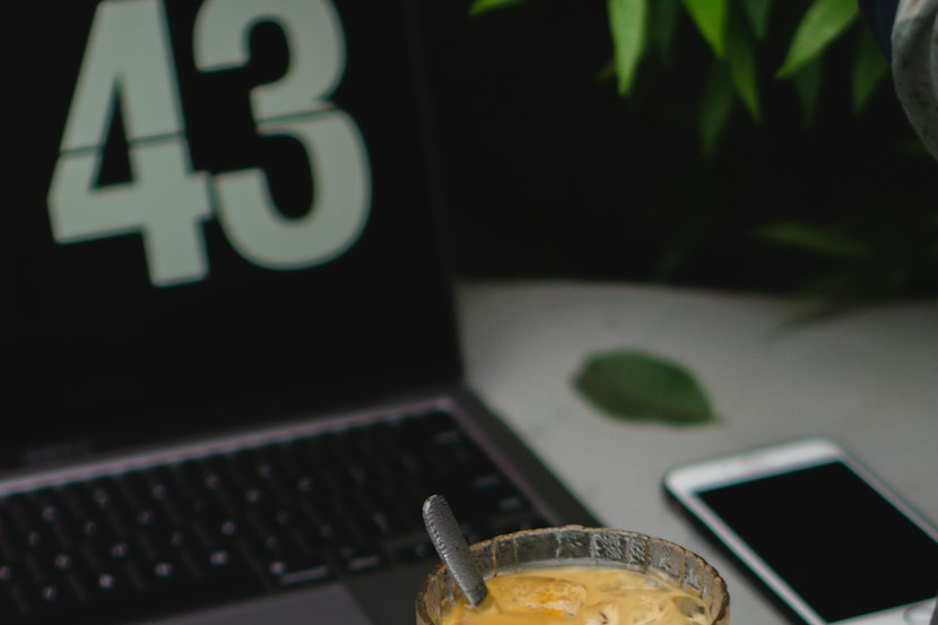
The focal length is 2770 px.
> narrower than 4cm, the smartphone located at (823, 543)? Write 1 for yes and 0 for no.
0
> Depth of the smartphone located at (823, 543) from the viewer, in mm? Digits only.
943
